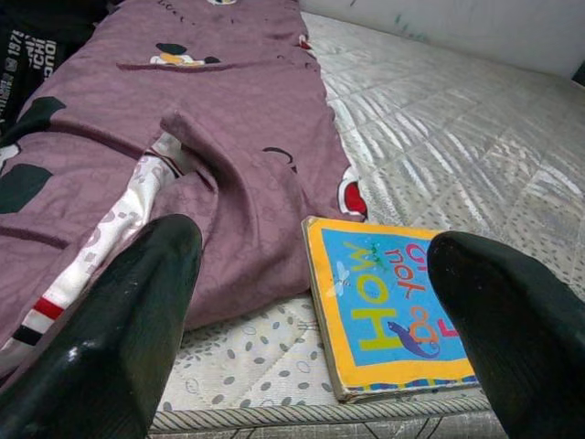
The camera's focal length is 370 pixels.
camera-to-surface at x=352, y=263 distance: 362 millimeters.
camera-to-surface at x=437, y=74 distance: 1120 millimeters.
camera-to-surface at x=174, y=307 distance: 80 millimeters.
